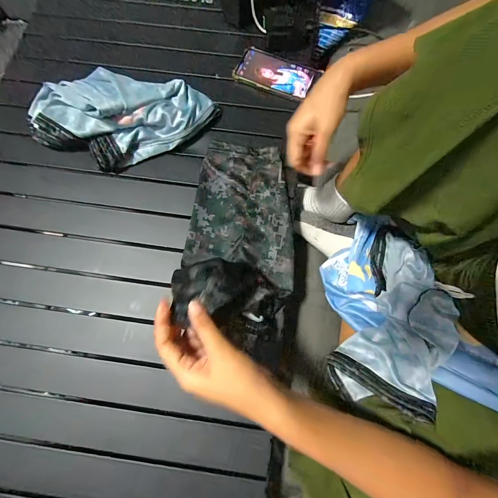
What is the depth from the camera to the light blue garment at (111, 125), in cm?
45.4
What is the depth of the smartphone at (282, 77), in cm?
51.1
